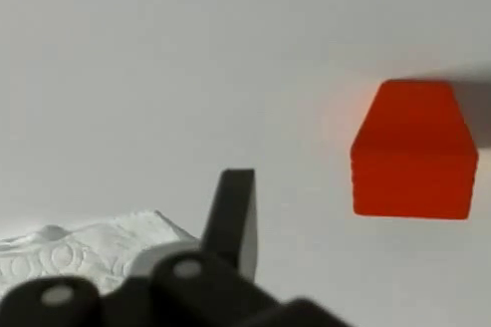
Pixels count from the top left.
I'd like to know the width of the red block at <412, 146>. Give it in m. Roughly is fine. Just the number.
0.04
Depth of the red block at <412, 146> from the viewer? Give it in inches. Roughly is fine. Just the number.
9
